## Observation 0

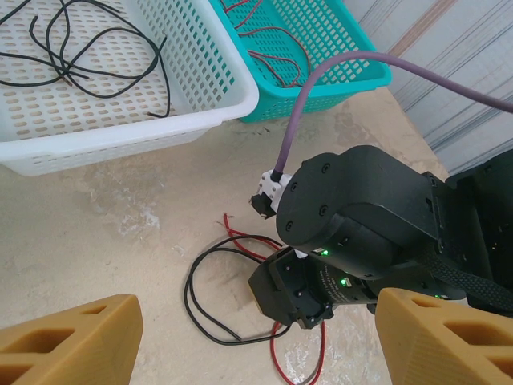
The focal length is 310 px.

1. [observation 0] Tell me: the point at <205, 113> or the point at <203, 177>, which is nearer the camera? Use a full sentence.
Measured from the camera, the closer of the point at <205, 113> and the point at <203, 177> is the point at <205, 113>.
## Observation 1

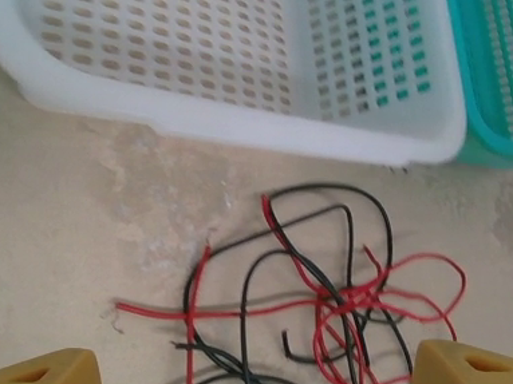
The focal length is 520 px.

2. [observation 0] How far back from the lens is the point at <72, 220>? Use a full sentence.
Relative to the camera, the point at <72, 220> sits at a depth of 29.7 cm.
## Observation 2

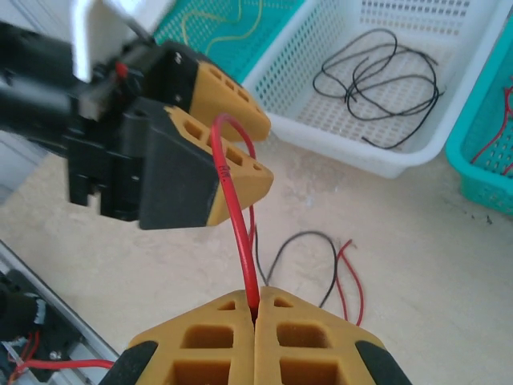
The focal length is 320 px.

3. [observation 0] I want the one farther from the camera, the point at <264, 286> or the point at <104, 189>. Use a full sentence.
Between the point at <104, 189> and the point at <264, 286>, the one that lies farther from the camera is the point at <104, 189>.
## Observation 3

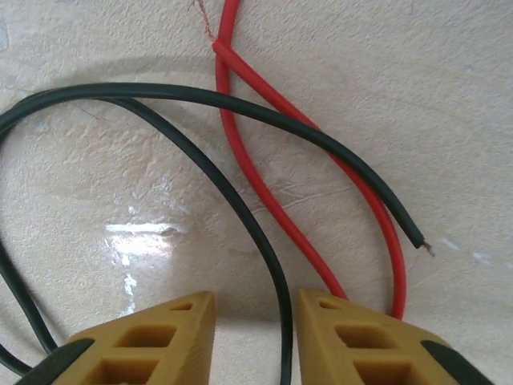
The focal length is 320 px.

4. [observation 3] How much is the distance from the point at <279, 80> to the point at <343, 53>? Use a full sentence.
The point at <279, 80> and the point at <343, 53> sit about 1.6 cm from each other.
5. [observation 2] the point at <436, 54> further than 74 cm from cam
no
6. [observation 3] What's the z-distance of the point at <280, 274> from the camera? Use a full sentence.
The estimated depth of the point at <280, 274> from the camera is 8.8 cm.
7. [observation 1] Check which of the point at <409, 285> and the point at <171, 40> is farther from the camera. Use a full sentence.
Between the point at <171, 40> and the point at <409, 285>, the one that lies farther from the camera is the point at <409, 285>.
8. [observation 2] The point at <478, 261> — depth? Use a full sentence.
In camera coordinates, the point at <478, 261> has a depth of 35.6 cm.
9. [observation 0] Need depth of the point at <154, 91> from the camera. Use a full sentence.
The distance from the camera to the point at <154, 91> is 39.5 cm.
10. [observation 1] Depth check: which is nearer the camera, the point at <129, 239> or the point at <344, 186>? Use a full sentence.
Weighing the point at <129, 239> against the point at <344, 186> for camera distance, the nearer is the point at <129, 239>.
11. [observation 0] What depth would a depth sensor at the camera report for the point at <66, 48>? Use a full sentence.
The point at <66, 48> has a depth from the camera of 36.9 cm.
